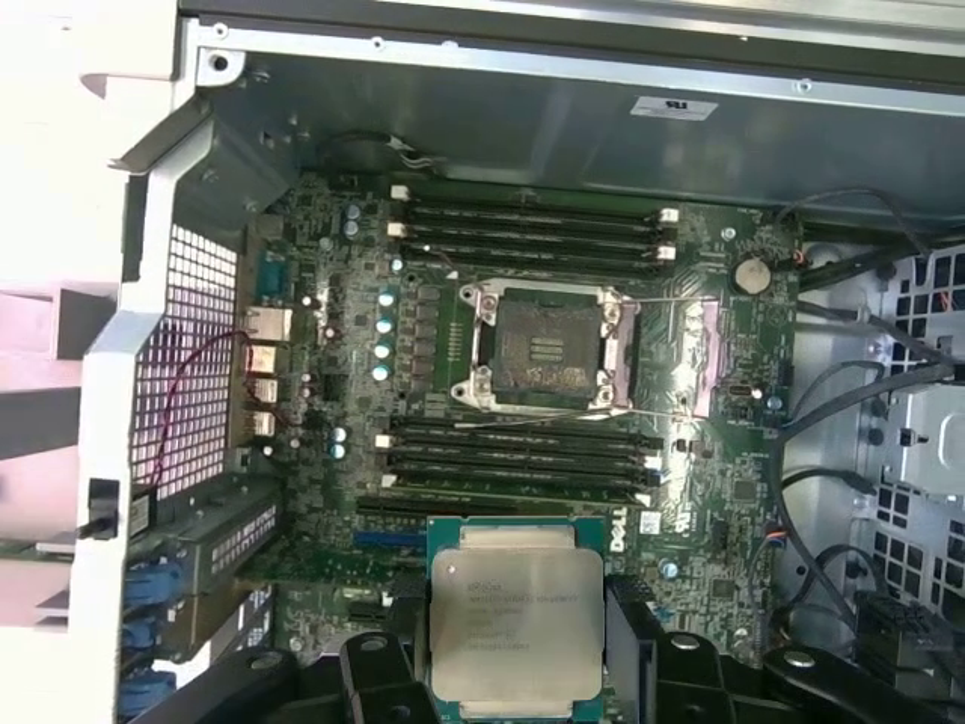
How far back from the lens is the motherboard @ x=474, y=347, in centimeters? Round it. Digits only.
34
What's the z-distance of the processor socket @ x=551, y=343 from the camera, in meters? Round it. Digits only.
0.34
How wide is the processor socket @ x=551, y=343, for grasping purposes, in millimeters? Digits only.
87
